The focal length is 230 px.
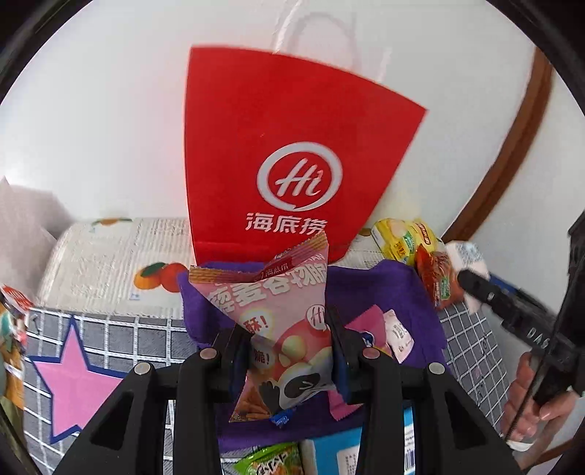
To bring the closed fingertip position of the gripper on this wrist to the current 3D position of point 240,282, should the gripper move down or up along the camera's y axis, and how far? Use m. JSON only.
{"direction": "up", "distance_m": 0.021}

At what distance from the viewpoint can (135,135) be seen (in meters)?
0.229

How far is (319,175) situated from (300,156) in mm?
31

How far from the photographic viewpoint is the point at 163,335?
0.223 meters

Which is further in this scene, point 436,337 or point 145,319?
point 436,337

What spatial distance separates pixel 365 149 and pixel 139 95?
0.288 m

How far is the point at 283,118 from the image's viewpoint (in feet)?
0.531

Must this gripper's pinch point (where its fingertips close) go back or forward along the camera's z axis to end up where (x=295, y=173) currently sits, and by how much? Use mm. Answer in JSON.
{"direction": "forward", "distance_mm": 78}

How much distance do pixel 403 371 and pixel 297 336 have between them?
46mm

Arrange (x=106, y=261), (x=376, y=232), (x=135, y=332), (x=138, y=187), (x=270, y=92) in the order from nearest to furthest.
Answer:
(x=270, y=92) → (x=135, y=332) → (x=106, y=261) → (x=138, y=187) → (x=376, y=232)

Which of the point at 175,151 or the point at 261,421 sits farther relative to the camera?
the point at 175,151

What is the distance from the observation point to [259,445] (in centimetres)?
15.2

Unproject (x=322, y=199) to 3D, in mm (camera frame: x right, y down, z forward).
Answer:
(38, -60, 240)

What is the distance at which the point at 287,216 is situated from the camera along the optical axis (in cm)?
25.5

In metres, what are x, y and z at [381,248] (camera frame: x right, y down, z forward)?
(0.184, -0.011, 0.417)

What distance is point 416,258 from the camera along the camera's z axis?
36.8 cm

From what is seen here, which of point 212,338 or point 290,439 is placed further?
point 212,338

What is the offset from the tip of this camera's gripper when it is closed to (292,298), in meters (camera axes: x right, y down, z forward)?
(0.002, -0.015, -0.033)

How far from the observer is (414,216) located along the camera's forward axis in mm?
496

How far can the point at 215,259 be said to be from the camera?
0.293 m

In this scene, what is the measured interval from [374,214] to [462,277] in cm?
33.0

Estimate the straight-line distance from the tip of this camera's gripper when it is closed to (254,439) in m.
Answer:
0.142

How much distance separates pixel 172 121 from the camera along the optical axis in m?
0.234

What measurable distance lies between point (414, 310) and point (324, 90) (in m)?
0.330

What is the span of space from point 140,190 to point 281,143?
260 mm

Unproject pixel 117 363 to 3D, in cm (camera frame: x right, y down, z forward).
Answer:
(-19.9, 12.8, 18.2)

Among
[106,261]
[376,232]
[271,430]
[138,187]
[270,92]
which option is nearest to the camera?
[270,92]
